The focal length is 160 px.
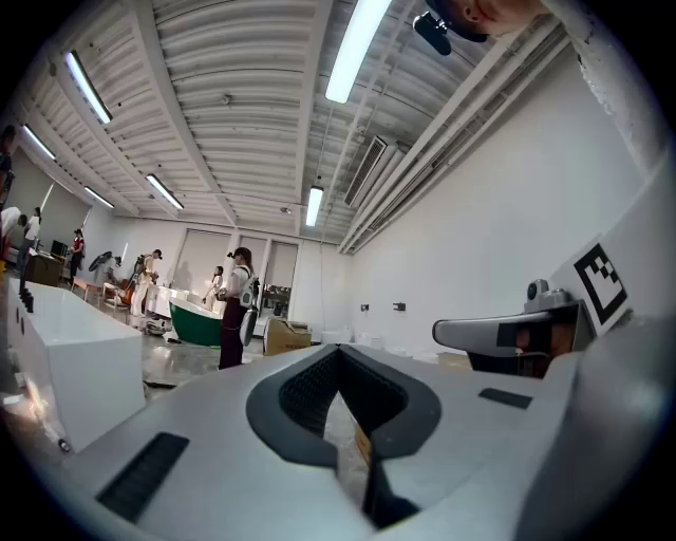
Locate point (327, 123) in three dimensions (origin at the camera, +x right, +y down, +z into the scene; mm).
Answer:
(-97, -1654, 1440)

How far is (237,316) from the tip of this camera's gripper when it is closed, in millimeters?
1966

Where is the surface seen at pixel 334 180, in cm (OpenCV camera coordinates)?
(-3.1, -126.1, 210.8)

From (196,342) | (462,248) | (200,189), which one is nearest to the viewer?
(462,248)

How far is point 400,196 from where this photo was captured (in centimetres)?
221.5

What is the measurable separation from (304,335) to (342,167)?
2.82 metres

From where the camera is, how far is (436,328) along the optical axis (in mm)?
130

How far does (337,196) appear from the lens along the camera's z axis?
8.968ft

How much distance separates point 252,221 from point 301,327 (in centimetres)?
297.3

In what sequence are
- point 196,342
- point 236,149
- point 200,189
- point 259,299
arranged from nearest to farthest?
point 236,149 < point 196,342 < point 200,189 < point 259,299

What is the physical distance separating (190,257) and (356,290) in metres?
4.63

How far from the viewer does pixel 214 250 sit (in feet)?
12.33

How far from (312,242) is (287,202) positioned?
162.8 cm

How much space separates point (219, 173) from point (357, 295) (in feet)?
12.06

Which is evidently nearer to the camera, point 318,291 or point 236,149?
point 236,149

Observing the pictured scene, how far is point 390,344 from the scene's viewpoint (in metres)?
2.11

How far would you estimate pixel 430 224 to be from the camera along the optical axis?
5.769ft

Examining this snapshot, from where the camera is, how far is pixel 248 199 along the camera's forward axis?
2967 mm

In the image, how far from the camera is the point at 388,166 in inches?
68.76

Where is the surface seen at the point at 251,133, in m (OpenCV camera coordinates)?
(-1.091, -1.742, 1.547)

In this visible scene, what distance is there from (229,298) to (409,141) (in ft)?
9.41

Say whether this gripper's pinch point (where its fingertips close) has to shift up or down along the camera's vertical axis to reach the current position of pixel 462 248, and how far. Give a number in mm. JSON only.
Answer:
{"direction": "up", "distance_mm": 241}

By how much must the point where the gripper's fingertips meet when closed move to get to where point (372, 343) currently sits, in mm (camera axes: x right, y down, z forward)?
(497, 1017, 1986)

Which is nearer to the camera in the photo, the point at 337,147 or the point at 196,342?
the point at 337,147

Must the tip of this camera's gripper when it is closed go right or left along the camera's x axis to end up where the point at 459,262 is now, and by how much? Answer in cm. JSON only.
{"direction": "right", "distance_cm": 117.7}

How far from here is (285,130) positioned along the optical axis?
154.7 centimetres

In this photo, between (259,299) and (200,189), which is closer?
(200,189)
